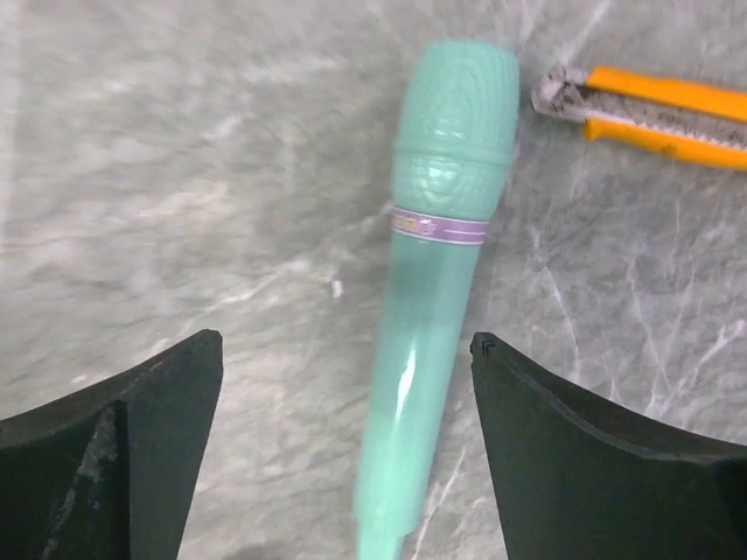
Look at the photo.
Locate the orange utility knife with one point. Not visible? Then just say "unknown". Answer: x=700, y=116
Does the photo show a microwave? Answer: Nope
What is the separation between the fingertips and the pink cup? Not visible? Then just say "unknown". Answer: unknown
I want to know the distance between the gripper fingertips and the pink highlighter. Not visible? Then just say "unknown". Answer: unknown
